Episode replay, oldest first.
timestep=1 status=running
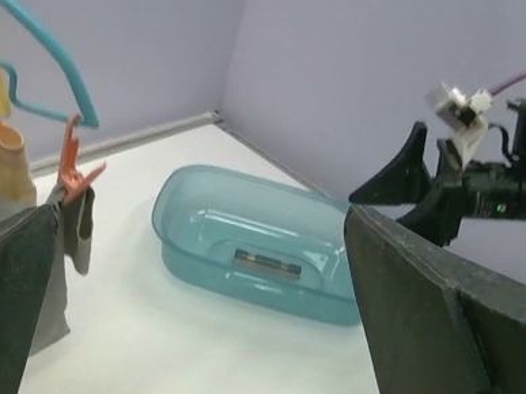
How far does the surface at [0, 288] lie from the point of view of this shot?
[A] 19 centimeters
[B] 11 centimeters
B

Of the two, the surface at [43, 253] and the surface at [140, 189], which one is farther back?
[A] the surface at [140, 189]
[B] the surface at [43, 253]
A

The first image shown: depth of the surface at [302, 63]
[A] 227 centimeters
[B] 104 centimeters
B

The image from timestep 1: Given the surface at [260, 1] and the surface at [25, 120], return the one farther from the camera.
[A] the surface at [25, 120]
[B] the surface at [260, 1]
B

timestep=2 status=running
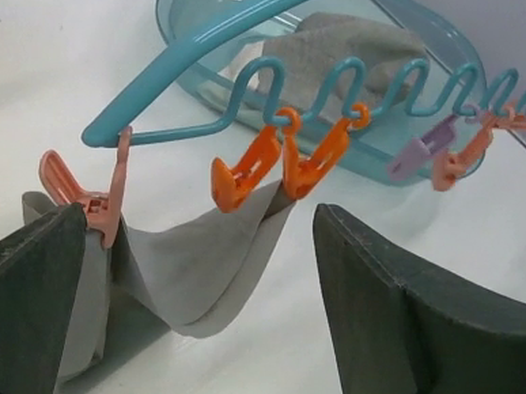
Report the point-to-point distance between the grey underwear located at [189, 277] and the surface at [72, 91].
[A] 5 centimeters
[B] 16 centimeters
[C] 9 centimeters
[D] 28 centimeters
D

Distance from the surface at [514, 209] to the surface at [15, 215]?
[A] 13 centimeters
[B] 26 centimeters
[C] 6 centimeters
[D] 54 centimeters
D

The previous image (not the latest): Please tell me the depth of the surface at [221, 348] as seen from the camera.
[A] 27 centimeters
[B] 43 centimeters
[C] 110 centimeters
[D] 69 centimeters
D

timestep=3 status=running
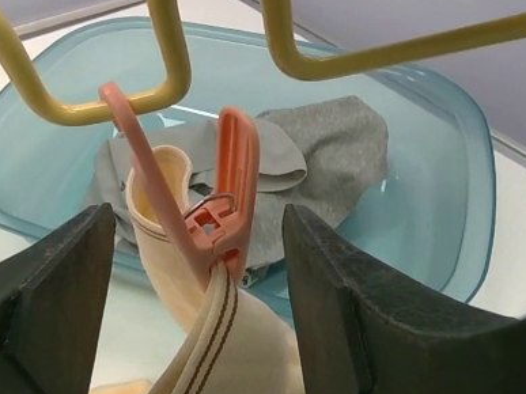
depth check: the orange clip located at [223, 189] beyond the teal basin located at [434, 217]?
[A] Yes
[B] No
B

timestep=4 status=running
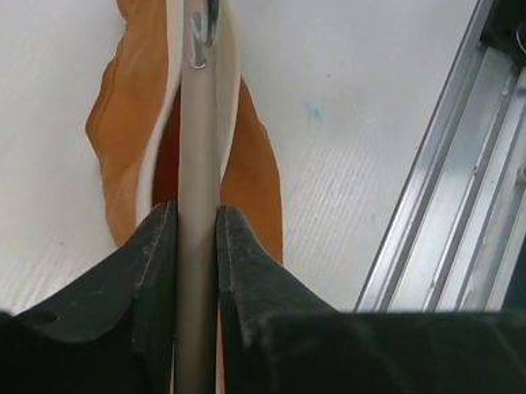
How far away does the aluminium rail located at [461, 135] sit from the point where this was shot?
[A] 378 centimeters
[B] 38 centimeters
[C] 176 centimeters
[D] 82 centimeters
B

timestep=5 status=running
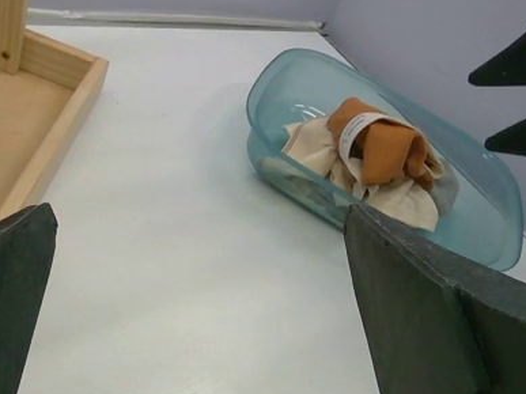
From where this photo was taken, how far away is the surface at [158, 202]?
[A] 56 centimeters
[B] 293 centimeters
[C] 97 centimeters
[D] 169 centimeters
A

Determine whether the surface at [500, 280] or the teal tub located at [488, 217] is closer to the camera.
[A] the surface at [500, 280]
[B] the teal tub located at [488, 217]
A

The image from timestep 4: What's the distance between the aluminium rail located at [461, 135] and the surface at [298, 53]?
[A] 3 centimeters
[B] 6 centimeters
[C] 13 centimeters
C

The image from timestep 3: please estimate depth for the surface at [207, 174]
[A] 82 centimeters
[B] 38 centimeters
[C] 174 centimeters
B

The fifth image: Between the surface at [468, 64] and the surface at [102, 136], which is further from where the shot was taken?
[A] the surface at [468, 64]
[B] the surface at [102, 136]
A

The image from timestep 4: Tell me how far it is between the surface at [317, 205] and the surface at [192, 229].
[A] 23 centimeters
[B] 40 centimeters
A

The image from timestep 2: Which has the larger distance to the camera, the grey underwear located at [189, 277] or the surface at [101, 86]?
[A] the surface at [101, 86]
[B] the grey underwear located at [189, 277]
A

